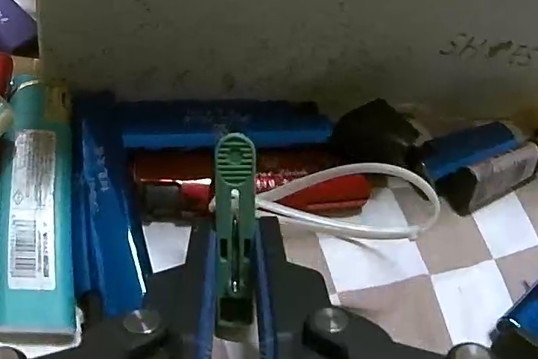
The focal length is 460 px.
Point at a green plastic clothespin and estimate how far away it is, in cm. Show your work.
Pixel: (233, 151)
Edges: (235, 133), (235, 325)
Apparent span = 325 - 133 = 192 px
Physical span: about 5.2 cm
Depth = focal length * physical span / apparent span = 460 * 5.2 / 192 = 12.5 cm
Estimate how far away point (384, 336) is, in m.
0.070
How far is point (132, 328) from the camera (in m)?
0.074
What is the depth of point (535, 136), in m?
0.225
